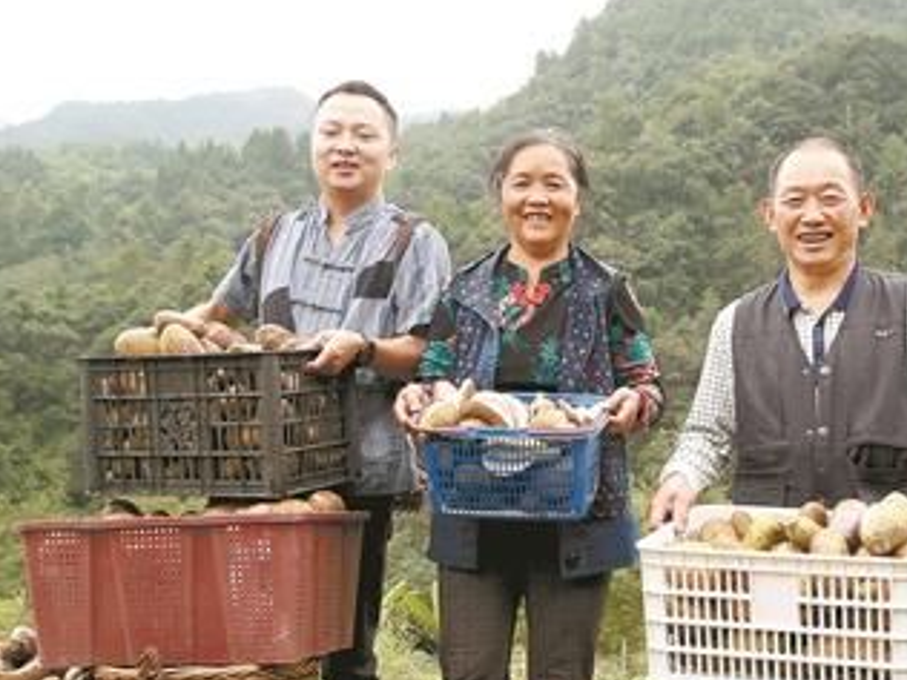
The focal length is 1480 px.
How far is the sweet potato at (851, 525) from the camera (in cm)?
247.9
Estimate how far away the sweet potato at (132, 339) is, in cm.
334.2
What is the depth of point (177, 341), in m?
3.295
